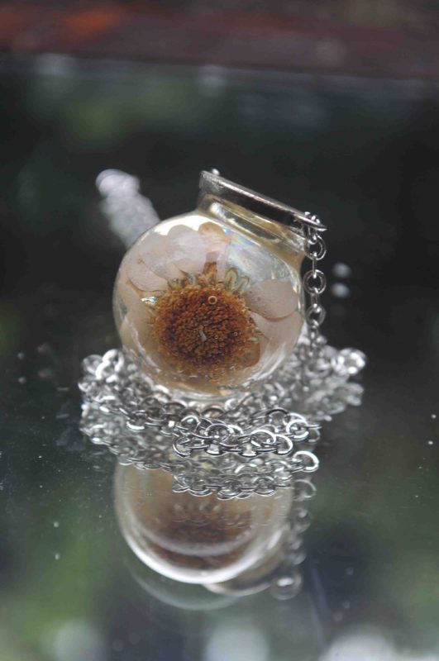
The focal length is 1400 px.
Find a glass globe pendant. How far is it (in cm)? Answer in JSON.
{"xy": [213, 293], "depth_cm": 14.5}
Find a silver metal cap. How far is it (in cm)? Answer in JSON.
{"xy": [255, 202], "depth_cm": 14.5}
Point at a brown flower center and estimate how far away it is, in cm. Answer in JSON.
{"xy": [203, 327], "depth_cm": 14.5}
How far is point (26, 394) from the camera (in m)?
0.160
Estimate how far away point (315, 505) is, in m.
0.141
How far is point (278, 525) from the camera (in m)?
0.138
